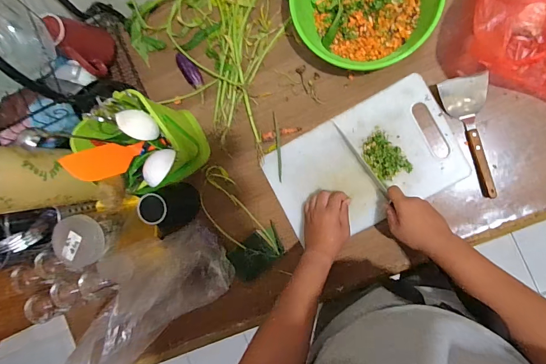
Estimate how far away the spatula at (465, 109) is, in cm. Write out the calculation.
Edges: (476, 74), (485, 197)
True size ≈ 23.0 cm
Size in the image = √((485 - 476)² + (197 - 74)²) = 123 px
Focal length ≈ 340 px
Depth = focal length · true size / size in the image = 340 · 23.0 / 123 = 63.6 cm
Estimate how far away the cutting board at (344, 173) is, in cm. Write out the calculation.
Edges: (282, 209), (447, 123)
True size ≈ 37.4 cm
Size in the image = √((447 - 282)² + (209 - 123)²) = 186 px
Depth = focal length · true size / size in the image = 340 · 37.4 / 186 = 68.4 cm
